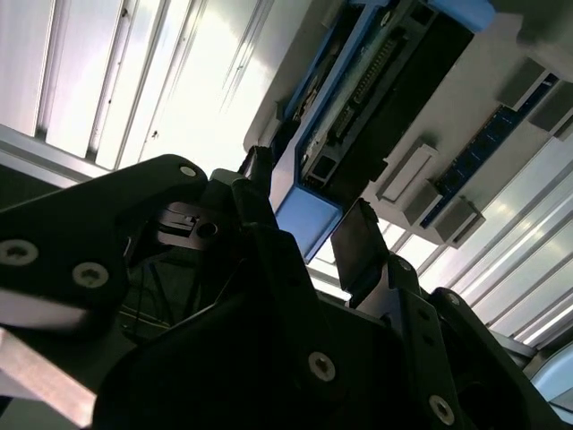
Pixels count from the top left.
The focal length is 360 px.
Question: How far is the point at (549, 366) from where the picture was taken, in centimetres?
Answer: approximately 39 centimetres

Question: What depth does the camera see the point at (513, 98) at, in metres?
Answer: approximately 0.24 metres

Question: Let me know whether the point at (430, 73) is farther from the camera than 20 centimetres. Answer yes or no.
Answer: no

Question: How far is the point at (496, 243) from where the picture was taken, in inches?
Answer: approximately 13 inches

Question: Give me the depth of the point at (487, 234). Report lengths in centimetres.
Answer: approximately 33 centimetres

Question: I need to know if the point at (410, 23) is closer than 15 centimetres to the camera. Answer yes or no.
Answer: yes

